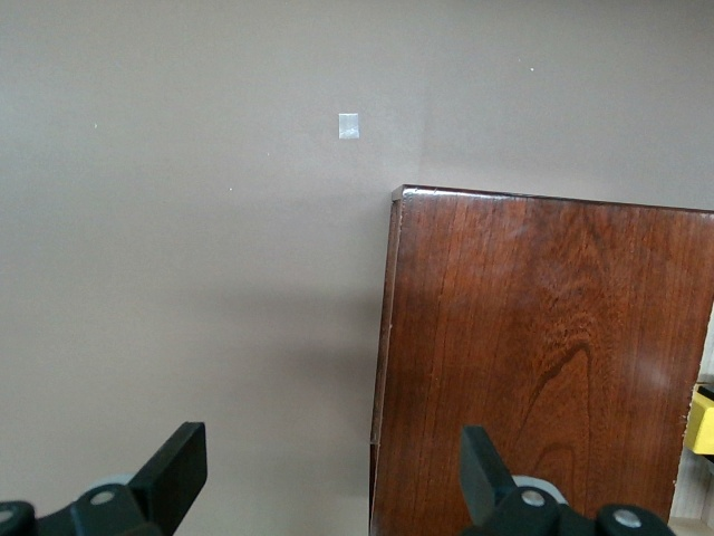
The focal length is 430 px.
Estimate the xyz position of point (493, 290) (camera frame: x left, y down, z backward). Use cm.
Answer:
(-10.6, 1.4, -34.3)

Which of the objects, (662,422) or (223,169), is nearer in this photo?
(662,422)

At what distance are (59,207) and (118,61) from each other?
0.196 m

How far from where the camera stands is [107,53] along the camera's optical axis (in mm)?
516

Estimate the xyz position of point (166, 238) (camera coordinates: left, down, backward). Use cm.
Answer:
(24.7, -4.4, -55.0)

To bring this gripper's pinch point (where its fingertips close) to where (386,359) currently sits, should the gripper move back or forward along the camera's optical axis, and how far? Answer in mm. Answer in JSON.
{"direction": "forward", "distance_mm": 192}

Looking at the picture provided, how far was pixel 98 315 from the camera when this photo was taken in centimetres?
56.6

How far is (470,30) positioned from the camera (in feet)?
1.665

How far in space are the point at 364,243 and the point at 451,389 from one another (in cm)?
24.3

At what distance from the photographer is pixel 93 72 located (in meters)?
0.520

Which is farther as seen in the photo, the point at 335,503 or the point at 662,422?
the point at 335,503

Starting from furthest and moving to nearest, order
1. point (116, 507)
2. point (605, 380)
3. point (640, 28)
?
1. point (640, 28)
2. point (605, 380)
3. point (116, 507)

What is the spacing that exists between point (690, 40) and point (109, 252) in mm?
755

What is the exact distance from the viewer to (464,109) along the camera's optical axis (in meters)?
0.522

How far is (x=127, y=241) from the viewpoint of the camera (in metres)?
0.551

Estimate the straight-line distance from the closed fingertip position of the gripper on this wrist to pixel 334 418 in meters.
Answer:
0.440

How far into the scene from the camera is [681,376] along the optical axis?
0.351 meters

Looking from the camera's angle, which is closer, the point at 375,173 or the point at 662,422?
the point at 662,422

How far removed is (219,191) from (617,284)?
0.444 m

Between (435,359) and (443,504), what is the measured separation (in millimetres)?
131

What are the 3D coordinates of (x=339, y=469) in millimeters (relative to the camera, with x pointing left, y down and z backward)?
(29, 271, -595)

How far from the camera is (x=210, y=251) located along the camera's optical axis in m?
0.552

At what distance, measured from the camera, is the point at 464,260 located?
0.340m

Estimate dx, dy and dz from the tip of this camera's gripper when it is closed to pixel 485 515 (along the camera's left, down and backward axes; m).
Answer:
(-0.045, 0.005, 0.046)

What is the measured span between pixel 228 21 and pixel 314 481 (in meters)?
0.602

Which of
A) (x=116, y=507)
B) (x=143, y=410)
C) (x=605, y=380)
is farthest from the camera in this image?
(x=143, y=410)

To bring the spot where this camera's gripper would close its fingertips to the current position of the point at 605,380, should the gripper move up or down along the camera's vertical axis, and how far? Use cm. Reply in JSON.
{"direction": "down", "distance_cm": 2.6}
